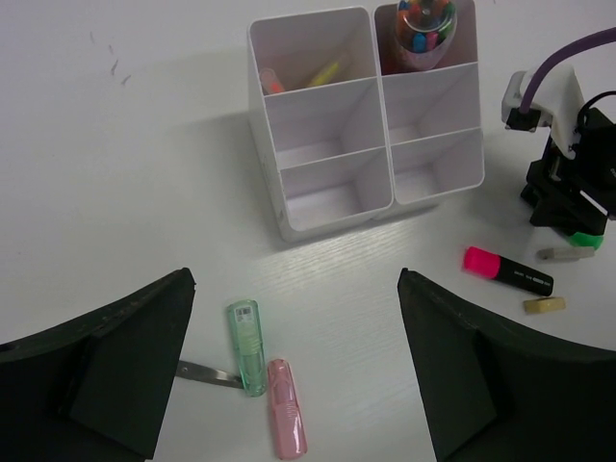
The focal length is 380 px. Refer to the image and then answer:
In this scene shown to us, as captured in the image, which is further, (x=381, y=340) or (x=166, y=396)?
(x=381, y=340)

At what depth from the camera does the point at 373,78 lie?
29.9 cm

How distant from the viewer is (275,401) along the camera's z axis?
33.6 cm

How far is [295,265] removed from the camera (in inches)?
14.65

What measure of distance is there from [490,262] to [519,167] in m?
0.13

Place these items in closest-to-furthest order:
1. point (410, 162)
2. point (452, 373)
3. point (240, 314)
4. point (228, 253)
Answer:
point (452, 373)
point (240, 314)
point (228, 253)
point (410, 162)

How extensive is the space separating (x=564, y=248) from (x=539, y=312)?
0.267 feet

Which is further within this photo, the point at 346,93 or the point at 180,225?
the point at 180,225

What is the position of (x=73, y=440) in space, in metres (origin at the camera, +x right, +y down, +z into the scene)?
(-0.048, 0.042, 0.075)

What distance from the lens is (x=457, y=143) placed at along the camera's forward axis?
1.198 ft

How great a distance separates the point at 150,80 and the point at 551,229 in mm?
473

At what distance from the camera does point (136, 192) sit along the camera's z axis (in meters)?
0.36

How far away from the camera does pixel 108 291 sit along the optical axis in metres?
0.34

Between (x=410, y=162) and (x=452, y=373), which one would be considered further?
(x=410, y=162)

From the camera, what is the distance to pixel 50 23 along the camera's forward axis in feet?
1.22

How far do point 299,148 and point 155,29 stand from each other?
19.7 cm

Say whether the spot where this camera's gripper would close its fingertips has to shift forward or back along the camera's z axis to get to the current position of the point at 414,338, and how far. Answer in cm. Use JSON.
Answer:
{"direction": "back", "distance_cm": 1.9}

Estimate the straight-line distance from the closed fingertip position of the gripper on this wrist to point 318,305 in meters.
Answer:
0.23

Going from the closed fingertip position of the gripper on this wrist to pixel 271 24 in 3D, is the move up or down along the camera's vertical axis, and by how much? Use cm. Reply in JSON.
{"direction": "up", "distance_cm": 16.9}

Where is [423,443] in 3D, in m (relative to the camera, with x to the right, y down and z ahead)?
(0.107, 0.204, 0.361)

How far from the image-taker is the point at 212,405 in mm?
333

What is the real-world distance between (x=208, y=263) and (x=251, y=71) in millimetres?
176

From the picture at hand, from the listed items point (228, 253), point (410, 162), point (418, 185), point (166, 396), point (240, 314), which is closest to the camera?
point (166, 396)

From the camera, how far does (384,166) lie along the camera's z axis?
12.78 inches

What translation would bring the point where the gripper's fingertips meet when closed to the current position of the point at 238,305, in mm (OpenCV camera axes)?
(-60, 49, 193)

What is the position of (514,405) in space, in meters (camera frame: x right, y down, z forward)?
(0.036, 0.031, 0.067)

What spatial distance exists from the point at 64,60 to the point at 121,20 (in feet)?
0.23
